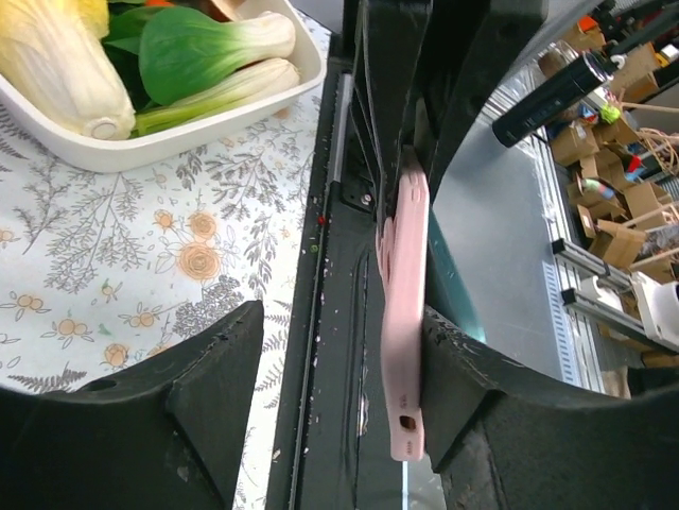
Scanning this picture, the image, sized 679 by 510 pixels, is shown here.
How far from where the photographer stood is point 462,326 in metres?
0.124

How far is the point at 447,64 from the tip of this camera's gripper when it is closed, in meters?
0.110

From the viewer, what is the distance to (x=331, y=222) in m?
0.535

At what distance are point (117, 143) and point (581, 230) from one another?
3.105m

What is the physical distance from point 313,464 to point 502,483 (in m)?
0.373

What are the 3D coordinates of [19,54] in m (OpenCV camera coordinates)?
(-0.253, -0.161, 0.323)

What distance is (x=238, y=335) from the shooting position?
0.114 m

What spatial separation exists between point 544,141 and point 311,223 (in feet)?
2.502

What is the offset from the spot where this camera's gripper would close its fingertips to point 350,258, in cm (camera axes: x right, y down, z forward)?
(1.4, -2.0, 37.9)

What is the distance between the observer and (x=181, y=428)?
0.246 feet

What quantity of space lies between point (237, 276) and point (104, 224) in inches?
5.24

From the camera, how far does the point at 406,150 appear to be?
8.29 inches

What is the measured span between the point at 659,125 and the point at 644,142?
0.376 metres

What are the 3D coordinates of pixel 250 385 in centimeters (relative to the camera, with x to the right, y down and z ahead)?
(-2.9, 4.0, 13.1)

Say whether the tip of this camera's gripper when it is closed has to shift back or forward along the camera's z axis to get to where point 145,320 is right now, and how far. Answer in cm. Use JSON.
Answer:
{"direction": "forward", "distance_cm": 22.1}

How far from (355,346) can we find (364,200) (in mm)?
205

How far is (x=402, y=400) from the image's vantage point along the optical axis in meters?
0.128

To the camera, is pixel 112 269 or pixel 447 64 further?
pixel 112 269

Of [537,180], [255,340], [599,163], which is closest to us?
[255,340]

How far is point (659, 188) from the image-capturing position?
122.44 inches

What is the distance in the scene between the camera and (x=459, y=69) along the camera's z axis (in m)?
0.155

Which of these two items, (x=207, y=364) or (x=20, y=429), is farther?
(x=207, y=364)

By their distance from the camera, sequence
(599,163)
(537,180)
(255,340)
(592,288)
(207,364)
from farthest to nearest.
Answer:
(599,163) > (537,180) > (592,288) > (255,340) > (207,364)

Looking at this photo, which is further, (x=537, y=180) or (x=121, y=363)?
(x=537, y=180)

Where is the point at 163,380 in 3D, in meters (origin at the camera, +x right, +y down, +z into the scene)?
(-0.033, 0.023, 0.077)

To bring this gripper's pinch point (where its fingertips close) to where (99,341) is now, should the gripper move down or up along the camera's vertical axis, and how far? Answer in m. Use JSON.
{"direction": "down", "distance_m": 0.050}

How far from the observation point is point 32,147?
0.374 m
